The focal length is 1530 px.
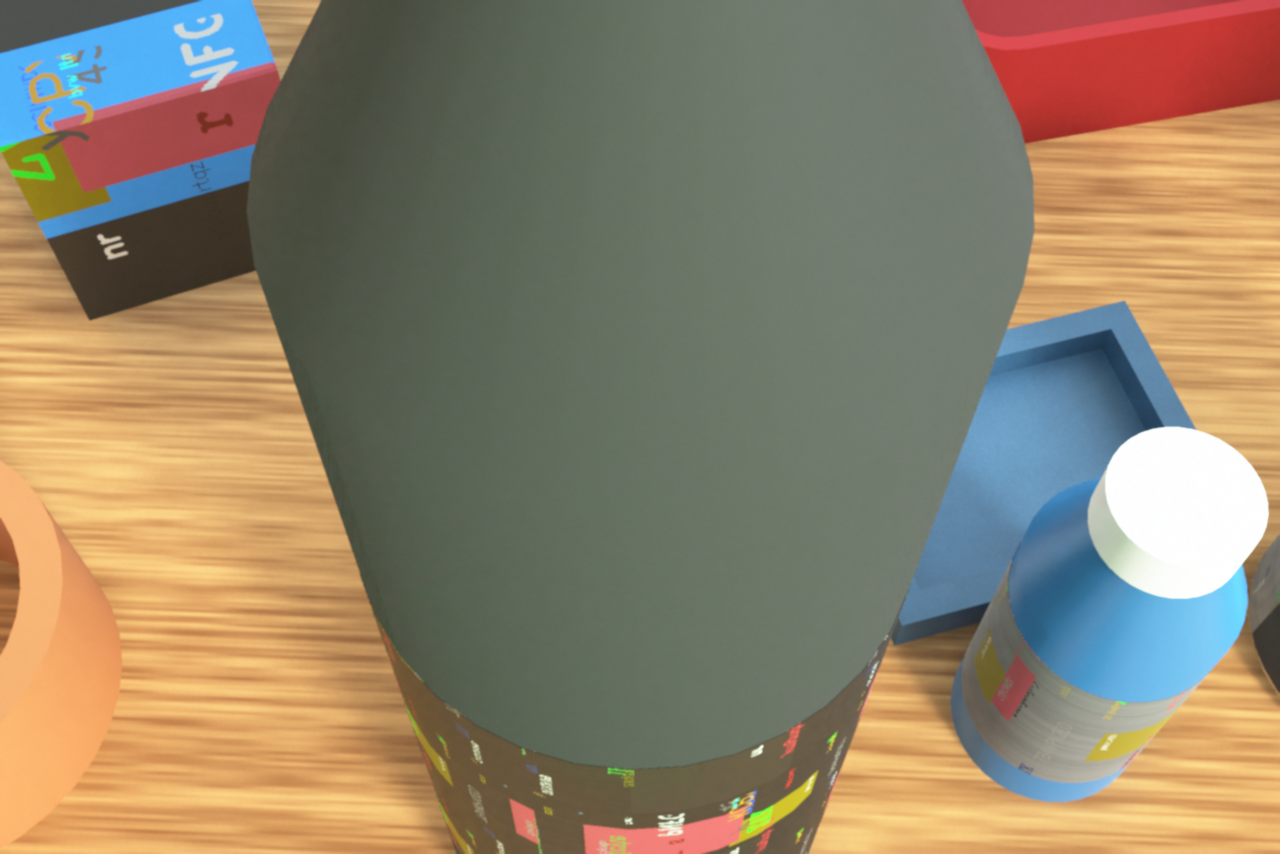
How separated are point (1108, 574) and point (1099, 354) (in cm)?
15.4

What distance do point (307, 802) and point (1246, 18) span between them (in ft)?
1.134

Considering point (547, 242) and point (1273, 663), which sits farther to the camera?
point (1273, 663)

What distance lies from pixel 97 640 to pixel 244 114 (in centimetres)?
13.9

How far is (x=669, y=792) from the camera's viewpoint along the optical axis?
0.226 metres

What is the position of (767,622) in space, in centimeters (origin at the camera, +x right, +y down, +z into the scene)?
(1.5, 2.3, 17.8)

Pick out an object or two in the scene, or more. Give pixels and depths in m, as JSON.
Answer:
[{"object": "bottle", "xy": [1110, 615], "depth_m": 0.298}]

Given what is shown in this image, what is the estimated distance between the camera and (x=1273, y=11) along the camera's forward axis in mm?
452

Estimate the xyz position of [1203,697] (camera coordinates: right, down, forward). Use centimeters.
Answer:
(14.2, 6.8, 38.6)

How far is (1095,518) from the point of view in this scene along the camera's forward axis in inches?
11.53

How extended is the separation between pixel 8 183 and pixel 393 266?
1.217 feet

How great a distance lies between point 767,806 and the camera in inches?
9.81

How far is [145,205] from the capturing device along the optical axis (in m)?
0.412

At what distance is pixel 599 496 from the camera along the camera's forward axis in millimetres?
148

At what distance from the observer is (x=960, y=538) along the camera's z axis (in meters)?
0.405

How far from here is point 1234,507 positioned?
0.935ft

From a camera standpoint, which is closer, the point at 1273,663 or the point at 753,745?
the point at 753,745

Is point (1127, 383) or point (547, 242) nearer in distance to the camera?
point (547, 242)
